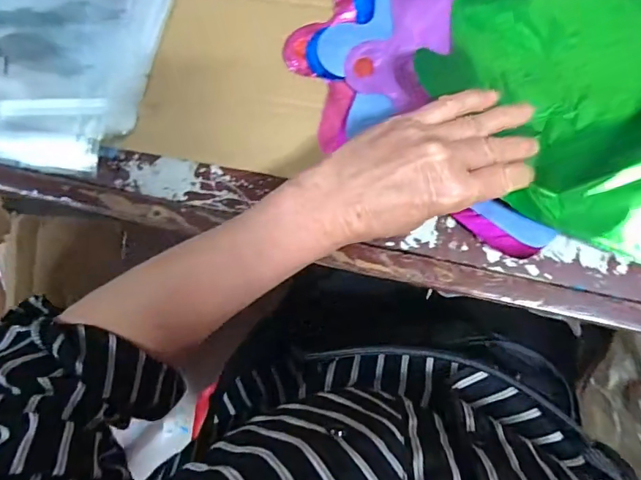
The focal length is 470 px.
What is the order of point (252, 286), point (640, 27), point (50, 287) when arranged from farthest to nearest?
point (50, 287), point (640, 27), point (252, 286)

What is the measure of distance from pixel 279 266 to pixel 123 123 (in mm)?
180

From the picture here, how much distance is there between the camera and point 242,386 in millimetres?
476

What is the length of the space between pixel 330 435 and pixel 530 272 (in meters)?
0.214

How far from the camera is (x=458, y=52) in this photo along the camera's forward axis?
35.9 centimetres

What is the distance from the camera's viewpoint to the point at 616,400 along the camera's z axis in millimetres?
884

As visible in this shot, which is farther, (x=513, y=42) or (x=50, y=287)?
(x=50, y=287)

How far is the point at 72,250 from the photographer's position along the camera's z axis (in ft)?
1.959

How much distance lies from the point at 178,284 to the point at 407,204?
0.150 meters

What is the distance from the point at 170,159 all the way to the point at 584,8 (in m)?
0.336

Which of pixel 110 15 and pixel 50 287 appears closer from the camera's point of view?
pixel 110 15

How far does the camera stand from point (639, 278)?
355mm

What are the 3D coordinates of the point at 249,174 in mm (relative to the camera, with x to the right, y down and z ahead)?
(-58, -53, 374)

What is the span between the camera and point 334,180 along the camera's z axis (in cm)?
29.9

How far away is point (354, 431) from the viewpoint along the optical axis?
0.759 feet

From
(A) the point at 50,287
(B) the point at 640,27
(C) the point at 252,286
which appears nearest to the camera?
(C) the point at 252,286

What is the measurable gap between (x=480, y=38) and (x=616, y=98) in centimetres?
10.7

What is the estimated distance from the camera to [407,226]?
297 mm

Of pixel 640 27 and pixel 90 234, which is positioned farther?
pixel 90 234

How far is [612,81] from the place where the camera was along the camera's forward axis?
1.175 ft

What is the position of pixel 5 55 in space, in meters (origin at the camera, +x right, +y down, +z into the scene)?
(-0.265, -0.155, 0.373)

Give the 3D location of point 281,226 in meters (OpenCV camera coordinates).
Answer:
(-0.026, -0.009, 0.302)

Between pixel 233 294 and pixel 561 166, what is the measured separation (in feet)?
0.831
